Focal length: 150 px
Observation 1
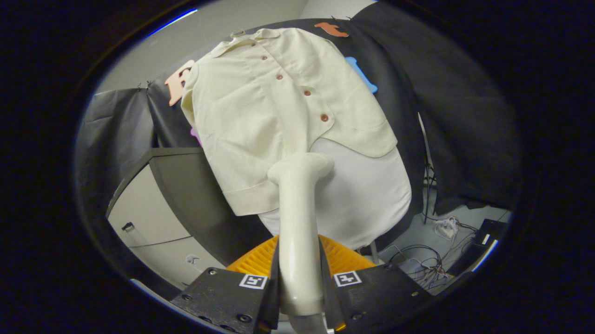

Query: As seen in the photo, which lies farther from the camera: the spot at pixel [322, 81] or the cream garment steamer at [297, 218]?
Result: The spot at pixel [322, 81] is the more distant one.
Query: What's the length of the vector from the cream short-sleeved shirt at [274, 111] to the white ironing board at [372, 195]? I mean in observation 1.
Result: Somewhere around 28.9 cm.
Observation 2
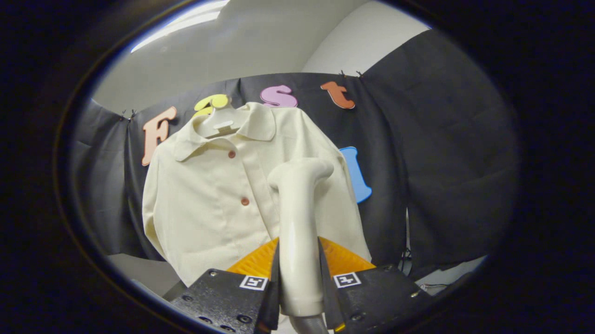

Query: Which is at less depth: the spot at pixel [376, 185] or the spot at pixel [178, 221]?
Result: It looks like the spot at pixel [178, 221] is nearer.
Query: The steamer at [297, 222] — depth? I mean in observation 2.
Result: The steamer at [297, 222] sits about 12.4 cm away.
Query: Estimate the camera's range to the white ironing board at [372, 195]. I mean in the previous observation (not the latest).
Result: Roughly 30.1 cm from the viewpoint.
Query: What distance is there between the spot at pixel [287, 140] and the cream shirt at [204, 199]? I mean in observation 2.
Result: Somewhere around 20.9 cm.
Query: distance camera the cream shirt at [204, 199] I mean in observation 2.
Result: Looks like 22.5 cm.
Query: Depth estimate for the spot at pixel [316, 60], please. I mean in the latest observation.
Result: Close to 157.6 cm.
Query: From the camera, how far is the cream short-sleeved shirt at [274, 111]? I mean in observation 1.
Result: I'd estimate 28.4 cm.
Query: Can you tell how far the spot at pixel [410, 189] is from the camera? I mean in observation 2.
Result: I'd say 72.7 cm.
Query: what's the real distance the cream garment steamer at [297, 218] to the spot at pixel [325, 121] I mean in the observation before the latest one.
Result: My estimate is 24.0 cm.
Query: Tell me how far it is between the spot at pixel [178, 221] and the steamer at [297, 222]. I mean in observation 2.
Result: Around 23.9 cm.
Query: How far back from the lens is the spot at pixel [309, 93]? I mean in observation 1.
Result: It's 28.9 cm away.
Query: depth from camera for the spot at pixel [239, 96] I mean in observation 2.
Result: Roughly 68.9 cm.
